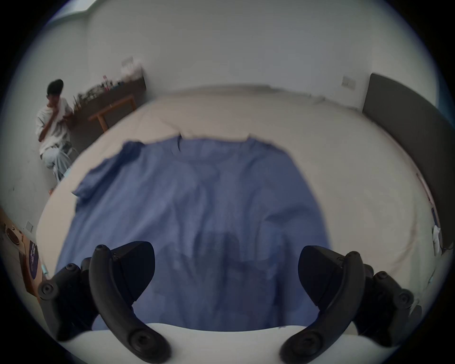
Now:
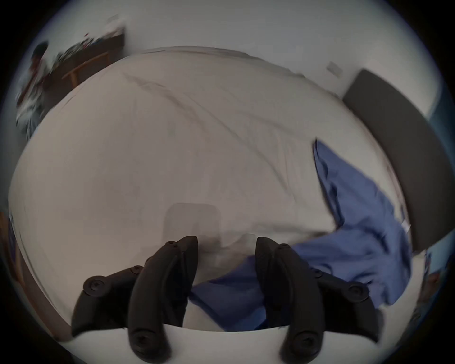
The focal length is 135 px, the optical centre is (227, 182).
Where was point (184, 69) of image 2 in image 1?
[245, 123]
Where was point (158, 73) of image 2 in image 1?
[220, 129]
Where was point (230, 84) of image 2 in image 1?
[302, 144]
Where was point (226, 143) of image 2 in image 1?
[338, 225]
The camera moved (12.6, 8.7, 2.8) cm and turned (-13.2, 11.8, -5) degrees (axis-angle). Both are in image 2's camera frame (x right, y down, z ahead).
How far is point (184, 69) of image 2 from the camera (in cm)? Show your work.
Same point in image 1: (245, 123)
Lens distortion: too large to triangulate
Depth ≈ 29.5 cm
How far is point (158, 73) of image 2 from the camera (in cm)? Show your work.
Same point in image 1: (220, 129)
Lens distortion: too large to triangulate
Depth ≈ 26.3 cm
